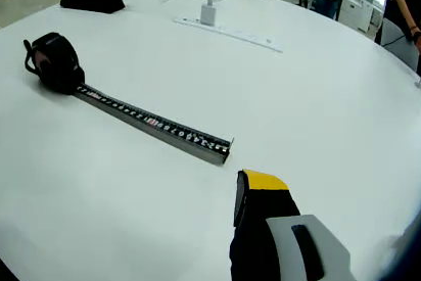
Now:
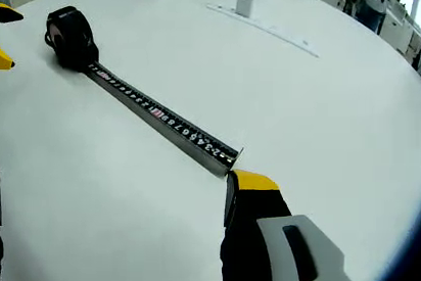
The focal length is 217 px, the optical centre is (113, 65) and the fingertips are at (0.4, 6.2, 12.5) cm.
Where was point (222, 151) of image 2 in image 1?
[217, 144]
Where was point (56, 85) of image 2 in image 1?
[46, 109]
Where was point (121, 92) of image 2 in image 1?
[113, 108]
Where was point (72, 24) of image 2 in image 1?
[58, 49]
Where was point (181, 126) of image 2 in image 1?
[176, 129]
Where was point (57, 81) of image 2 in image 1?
[47, 105]
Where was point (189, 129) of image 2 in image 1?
[184, 131]
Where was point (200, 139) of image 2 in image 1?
[195, 137]
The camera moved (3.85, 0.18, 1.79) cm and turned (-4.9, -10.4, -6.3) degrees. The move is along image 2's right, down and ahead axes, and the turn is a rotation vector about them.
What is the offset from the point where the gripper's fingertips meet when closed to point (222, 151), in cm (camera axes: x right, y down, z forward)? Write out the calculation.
Match in image 1: (217, 144)
Lens distortion: too large to triangulate
Depth ≈ 18.1 cm
Right of the camera ≈ 10.7 cm
Down from the camera ≈ 8.4 cm
Offset = (right, down, depth) − fingertips = (10.7, 8.4, 18.1) − (0.4, 6.2, 12.5) = (10.3, 2.2, 5.6) cm
Is that point where the fingertips would close? no
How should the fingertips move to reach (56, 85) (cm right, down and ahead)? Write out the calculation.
Match in image 1: (46, 109)
Lens distortion: small
With the camera's turn undone = (46, 109) rotated by (4.9, 10.4, 6.3) degrees = (85, 84)
Parallax in x = 85 − 56 = 29 px
Pixels from centre = 85 − 113 = -28 px
Depth = (focal length × move right − pixels from centre × move ahead) / parallax = (217 × 3.85 − (-28) × 1.79) / 29 = (835.45 − (-50.12)) / 29 = 885.57 / 29 = 30.5 cm
Right of the camera ≈ -8.2 cm
Down from the camera ≈ 2.8 cm
Offset = (right, down, depth) − fingertips = (-8.2, 2.8, 30.5) − (0.4, 6.2, 12.5) = (-8.6, -3.4, 18.0) cm
Is that point where the fingertips would close? no
